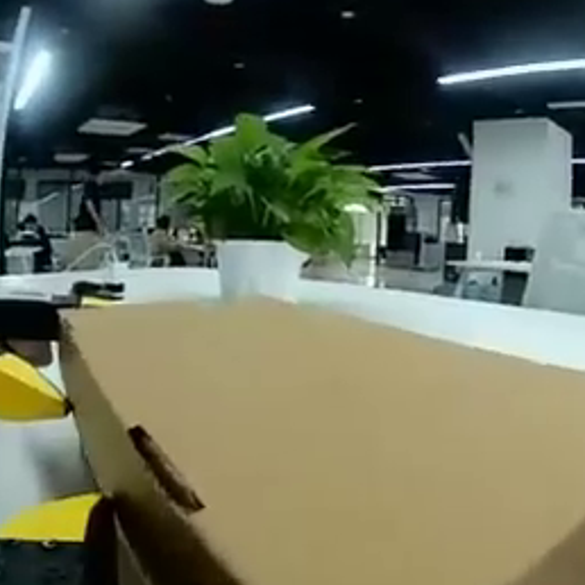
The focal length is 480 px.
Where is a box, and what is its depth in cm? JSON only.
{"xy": [382, 524], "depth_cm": 7.9}
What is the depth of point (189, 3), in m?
2.81
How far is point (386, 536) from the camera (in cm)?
7.6
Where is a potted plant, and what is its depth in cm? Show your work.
Pixel: (270, 198)
Endpoints: (209, 237), (340, 164)
Size in the image = sqrt((340 - 209)**2 + (237 - 164)**2) = 150 px
Real size ~ 24.5 cm
Distance from the camera = focal length * real size / size in the image = 480 * 24.5 / 150 = 78.4 cm
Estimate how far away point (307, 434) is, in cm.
11.2
